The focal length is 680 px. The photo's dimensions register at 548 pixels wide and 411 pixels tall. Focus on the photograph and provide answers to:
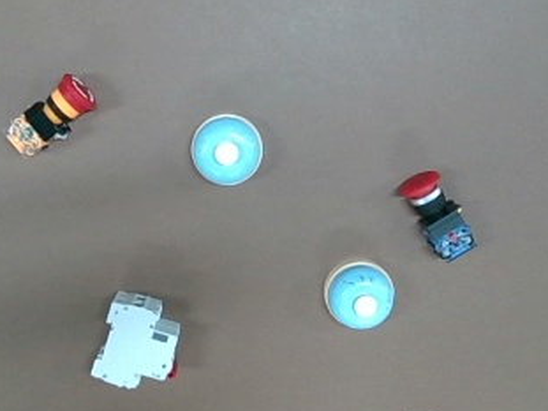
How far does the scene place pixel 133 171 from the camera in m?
0.617

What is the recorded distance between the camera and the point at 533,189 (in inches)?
25.18

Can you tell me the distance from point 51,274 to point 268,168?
8.83 inches

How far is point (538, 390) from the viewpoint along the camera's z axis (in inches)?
26.63

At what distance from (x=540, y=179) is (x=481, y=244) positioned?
80 mm

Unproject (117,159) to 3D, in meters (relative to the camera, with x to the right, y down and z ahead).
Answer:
(-0.143, -0.042, 0.614)

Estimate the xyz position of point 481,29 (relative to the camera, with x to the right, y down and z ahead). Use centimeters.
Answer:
(18.5, -15.8, 61.0)

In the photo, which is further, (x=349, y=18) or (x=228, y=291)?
(x=228, y=291)

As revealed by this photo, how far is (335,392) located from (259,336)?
93 millimetres

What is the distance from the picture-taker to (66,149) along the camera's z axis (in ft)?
2.000

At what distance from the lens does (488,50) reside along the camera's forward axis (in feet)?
2.015

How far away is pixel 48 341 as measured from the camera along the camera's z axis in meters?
0.641

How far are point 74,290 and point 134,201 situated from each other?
0.334ft

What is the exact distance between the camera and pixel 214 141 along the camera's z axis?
57.9cm

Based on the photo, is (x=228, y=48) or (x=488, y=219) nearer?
(x=228, y=48)

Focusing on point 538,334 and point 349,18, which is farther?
point 538,334

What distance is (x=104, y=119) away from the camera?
1.990ft

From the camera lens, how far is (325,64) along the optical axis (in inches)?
23.97

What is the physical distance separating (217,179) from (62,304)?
0.194 m

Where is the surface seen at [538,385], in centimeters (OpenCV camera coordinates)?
(25.6, 17.4, 67.5)

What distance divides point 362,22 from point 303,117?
0.098m
